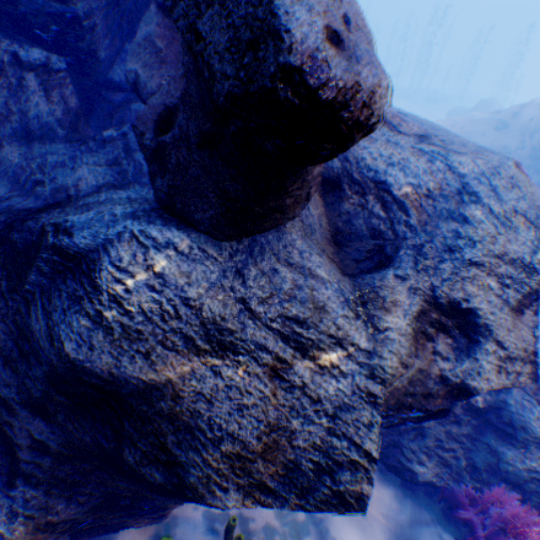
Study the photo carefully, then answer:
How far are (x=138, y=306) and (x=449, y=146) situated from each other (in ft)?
11.2

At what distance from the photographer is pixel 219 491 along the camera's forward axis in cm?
199

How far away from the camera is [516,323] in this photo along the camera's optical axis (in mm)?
2812

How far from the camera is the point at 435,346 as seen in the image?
258 centimetres

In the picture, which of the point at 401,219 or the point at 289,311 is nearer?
the point at 289,311

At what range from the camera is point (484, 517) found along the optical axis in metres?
4.10

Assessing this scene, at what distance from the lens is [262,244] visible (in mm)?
2209

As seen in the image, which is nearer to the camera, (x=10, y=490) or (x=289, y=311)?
(x=289, y=311)

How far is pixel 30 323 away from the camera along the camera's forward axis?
2.16 meters

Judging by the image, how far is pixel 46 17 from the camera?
3453 millimetres

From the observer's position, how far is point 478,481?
423cm

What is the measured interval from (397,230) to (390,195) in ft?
0.90

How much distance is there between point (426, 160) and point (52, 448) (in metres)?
3.30

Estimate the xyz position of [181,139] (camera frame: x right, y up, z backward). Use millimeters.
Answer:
(-449, 654, -1952)

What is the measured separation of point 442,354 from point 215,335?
153 centimetres

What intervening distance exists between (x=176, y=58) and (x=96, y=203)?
1.41 meters

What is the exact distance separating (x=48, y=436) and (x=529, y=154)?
44.1 ft

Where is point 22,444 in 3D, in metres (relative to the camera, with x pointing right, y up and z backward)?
(-1.57, -1.11, -2.43)

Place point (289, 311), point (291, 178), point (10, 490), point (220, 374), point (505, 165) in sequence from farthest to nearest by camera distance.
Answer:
point (505, 165) > point (10, 490) > point (289, 311) > point (220, 374) > point (291, 178)

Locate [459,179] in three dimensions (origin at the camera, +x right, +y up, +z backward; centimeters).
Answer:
(141, 67, -299)

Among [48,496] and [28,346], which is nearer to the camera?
[28,346]

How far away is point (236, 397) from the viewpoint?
1.99 meters

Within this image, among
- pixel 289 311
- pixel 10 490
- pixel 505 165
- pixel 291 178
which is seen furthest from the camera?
pixel 505 165
